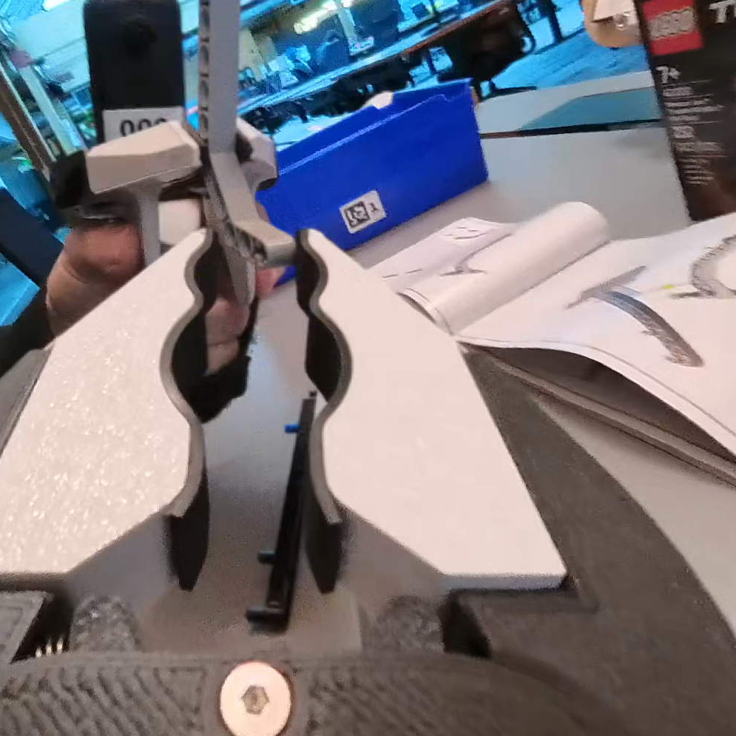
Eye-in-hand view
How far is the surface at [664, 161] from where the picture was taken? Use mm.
490mm or so.
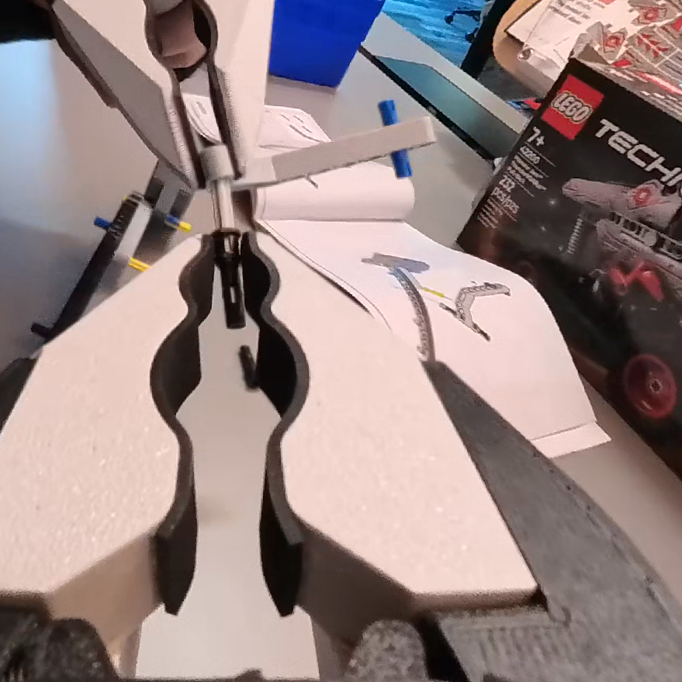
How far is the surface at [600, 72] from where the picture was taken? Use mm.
385mm or so.
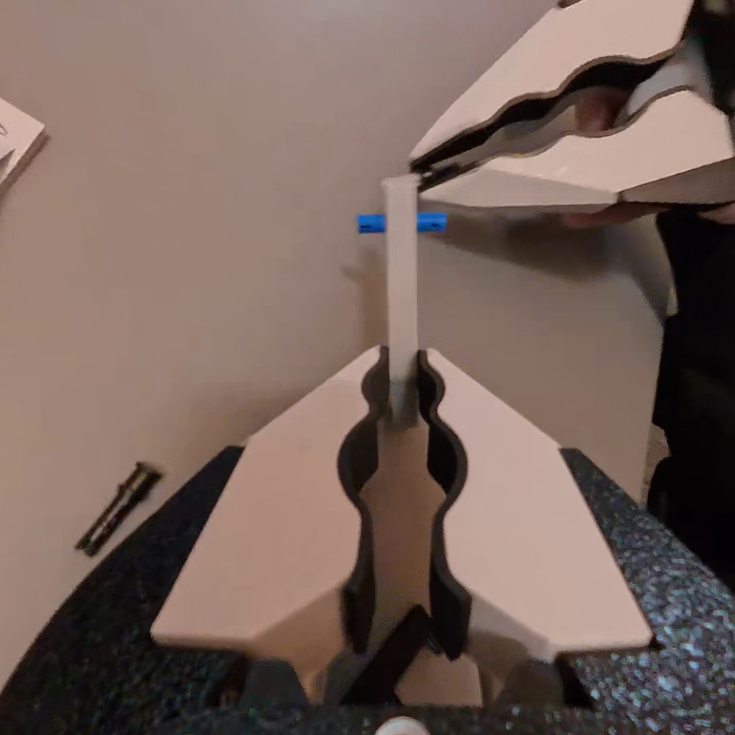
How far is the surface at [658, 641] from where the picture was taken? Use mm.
59mm or so.
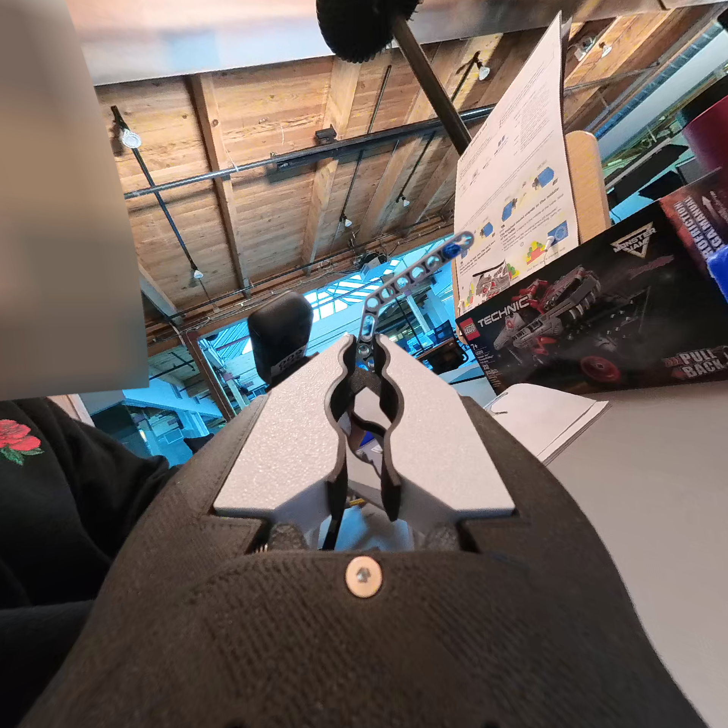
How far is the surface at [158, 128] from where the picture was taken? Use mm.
2489mm or so.
